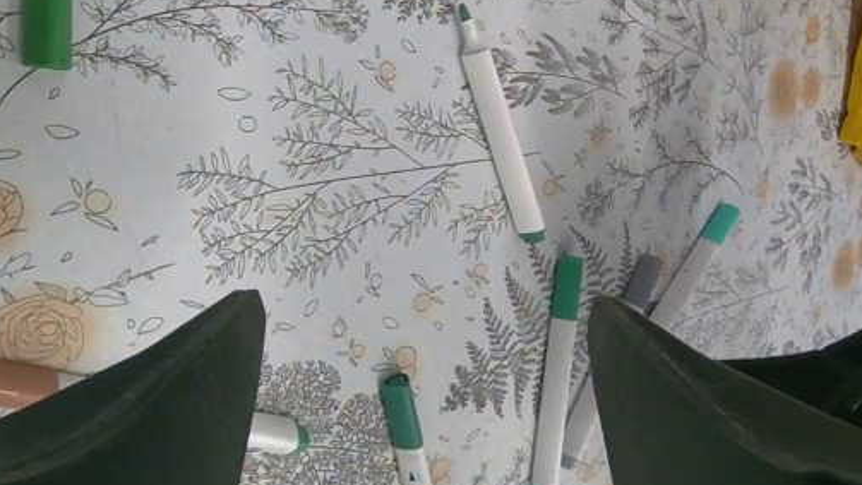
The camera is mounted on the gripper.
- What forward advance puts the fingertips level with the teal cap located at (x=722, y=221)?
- ~8.0 inches
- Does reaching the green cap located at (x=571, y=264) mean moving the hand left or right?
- right
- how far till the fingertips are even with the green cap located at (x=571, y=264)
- ~5.2 inches
